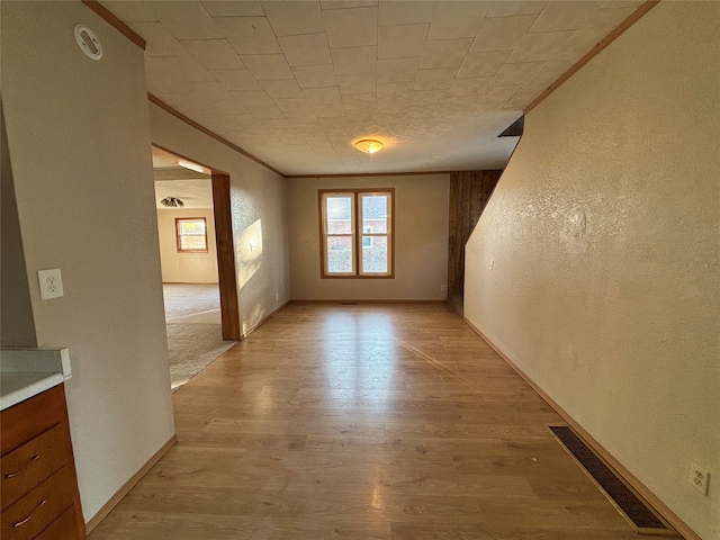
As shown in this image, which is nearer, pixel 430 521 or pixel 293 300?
pixel 430 521

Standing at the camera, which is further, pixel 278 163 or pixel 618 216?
pixel 278 163

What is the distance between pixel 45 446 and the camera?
1076mm

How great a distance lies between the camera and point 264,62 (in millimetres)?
1914

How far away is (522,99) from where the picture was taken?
251 centimetres

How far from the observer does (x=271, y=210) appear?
5.10 metres

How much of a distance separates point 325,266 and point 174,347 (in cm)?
306

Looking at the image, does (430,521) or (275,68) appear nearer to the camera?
(430,521)

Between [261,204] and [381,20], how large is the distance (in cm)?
351

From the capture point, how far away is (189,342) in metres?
3.85

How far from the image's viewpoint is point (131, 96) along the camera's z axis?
5.34 ft

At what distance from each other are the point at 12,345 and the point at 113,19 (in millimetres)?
1593

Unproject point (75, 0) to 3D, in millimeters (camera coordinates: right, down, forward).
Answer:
(-1268, -1203, 1334)

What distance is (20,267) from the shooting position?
44.0 inches

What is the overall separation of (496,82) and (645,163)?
1224mm

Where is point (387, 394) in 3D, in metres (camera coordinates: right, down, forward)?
(0.23, 1.03, 2.49)

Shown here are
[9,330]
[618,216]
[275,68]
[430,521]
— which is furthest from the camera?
[275,68]

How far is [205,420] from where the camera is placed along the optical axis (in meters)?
2.19

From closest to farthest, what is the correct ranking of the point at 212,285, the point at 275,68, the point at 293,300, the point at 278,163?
the point at 275,68, the point at 278,163, the point at 293,300, the point at 212,285

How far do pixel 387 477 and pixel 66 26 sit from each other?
263cm

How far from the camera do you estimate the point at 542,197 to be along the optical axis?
7.86 ft

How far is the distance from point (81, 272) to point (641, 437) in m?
2.78

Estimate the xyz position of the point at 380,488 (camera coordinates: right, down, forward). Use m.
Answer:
(0.11, 1.14, 1.56)
